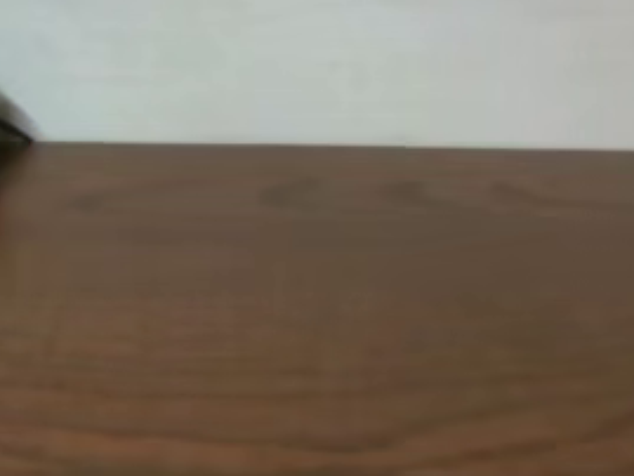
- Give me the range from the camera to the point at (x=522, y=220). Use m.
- 0.525 m
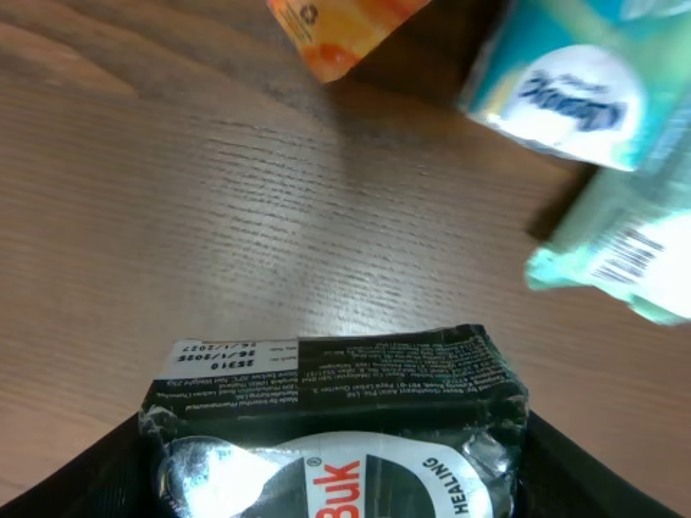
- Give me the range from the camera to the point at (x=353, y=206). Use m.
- 0.180 m
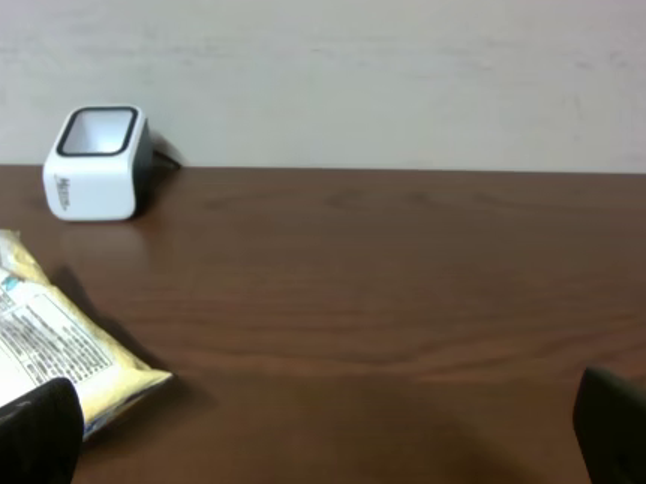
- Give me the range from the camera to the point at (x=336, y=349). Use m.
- 0.344 m
